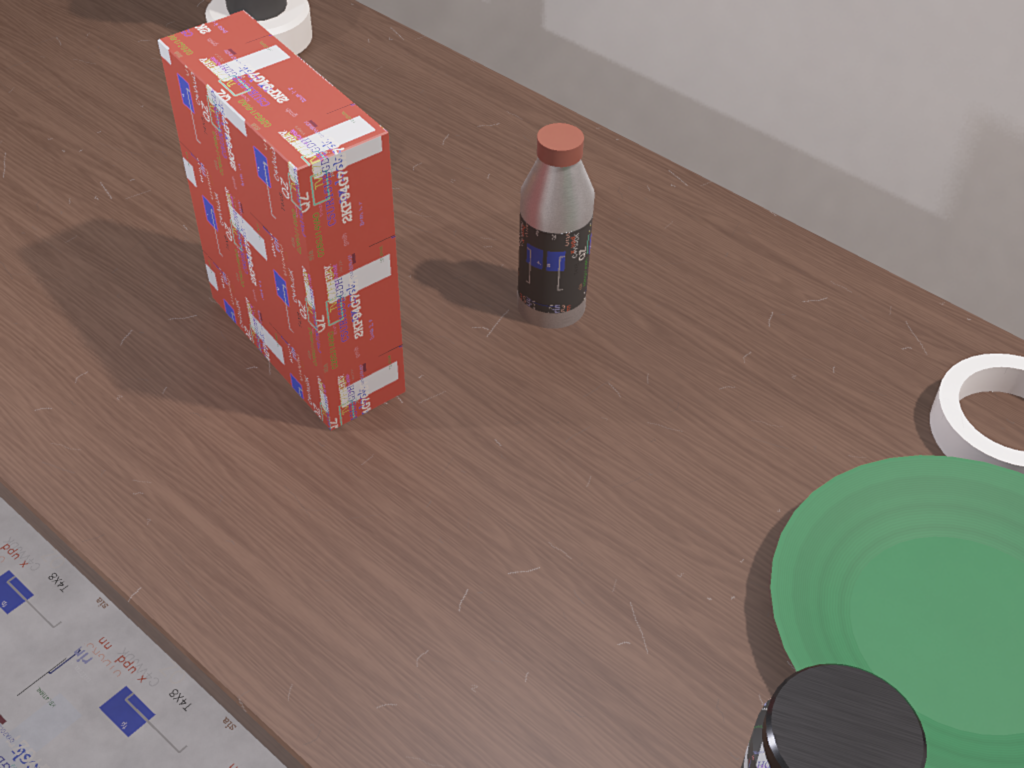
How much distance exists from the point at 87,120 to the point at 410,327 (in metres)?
0.381

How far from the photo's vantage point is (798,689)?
0.551m

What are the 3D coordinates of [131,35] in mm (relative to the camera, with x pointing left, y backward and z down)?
(352, -1144, -323)

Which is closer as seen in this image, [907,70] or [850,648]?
[850,648]

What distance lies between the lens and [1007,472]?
76.9 centimetres

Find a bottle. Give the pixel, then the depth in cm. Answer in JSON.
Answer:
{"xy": [555, 230], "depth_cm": 81.8}

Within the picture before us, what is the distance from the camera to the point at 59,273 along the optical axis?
0.915 metres

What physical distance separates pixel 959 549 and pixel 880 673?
0.108 metres

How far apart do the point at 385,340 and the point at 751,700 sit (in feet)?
1.030

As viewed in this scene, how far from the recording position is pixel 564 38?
1.418 meters

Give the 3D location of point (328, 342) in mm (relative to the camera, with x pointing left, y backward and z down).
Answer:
(113, -758, -25)

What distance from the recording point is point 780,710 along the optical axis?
1.783 ft

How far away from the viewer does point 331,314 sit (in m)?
0.745

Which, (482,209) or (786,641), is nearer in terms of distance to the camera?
(786,641)

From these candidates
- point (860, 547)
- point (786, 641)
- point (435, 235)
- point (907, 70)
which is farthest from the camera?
point (907, 70)

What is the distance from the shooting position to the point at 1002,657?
2.294 feet

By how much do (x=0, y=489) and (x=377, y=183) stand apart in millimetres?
323

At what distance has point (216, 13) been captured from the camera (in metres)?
1.106
